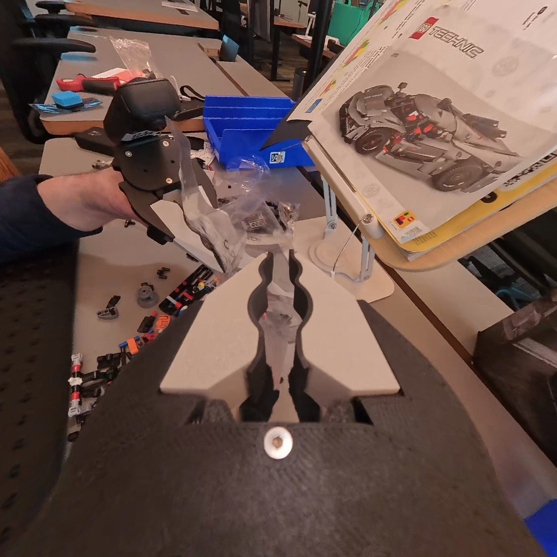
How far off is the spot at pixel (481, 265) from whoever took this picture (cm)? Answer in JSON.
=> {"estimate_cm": 140.7}
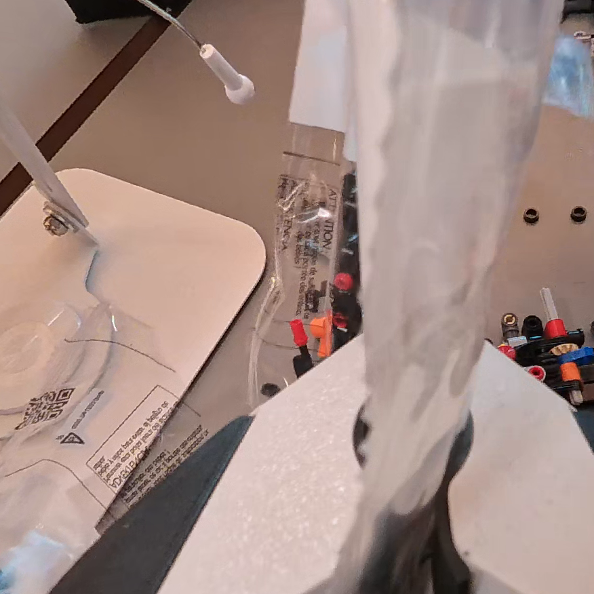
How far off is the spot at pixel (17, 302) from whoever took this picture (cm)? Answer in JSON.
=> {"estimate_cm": 33.4}
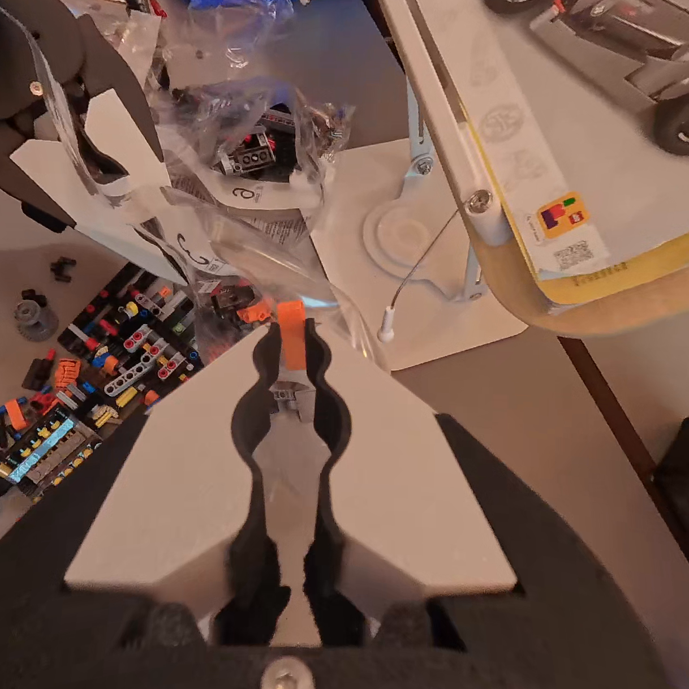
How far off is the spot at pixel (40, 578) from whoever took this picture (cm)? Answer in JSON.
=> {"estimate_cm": 5.7}
